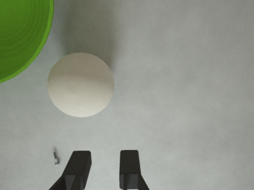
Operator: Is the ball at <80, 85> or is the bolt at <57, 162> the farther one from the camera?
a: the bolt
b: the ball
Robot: a
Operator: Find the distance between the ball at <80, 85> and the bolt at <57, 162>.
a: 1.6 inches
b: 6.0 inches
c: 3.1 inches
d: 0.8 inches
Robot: b
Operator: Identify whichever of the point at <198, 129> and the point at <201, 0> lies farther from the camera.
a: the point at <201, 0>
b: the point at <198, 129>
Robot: b
